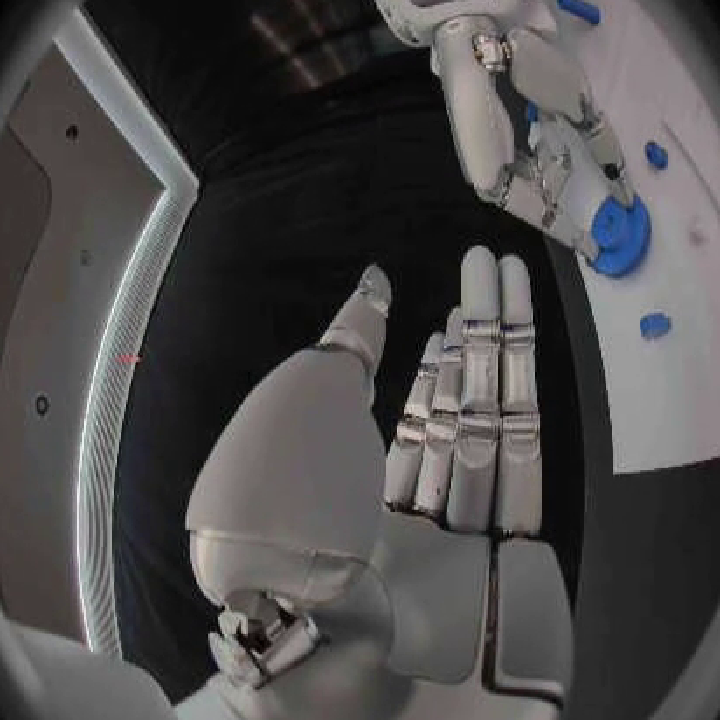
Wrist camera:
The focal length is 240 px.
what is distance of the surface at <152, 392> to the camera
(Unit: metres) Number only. 0.743
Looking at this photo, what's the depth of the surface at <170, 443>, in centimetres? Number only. 65.9
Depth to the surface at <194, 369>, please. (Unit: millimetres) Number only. 742
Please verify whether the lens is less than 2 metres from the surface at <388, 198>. yep
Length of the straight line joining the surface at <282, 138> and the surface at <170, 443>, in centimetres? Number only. 141.7
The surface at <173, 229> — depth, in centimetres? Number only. 104.4
